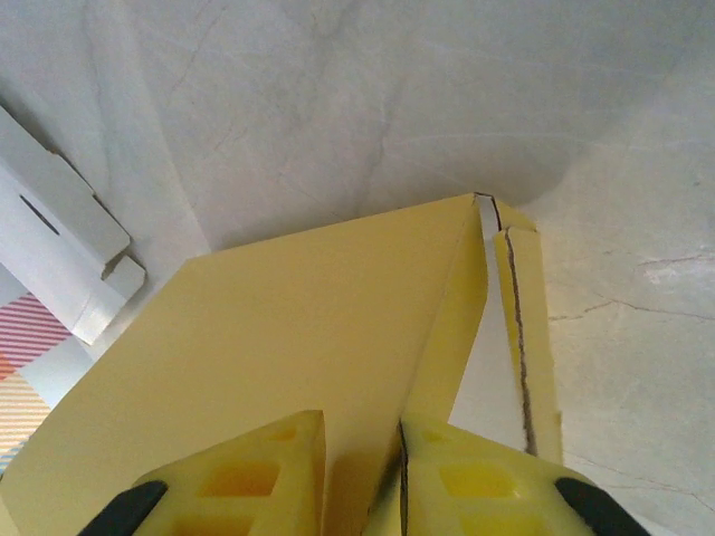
- more remote of pixel (356, 396) and pixel (40, 149): pixel (40, 149)
- pixel (349, 489) compared to pixel (107, 42), nearer: pixel (349, 489)
- front-most of pixel (197, 67), pixel (179, 204): pixel (197, 67)
- camera-to-pixel (341, 69) distance (millimetres): 146
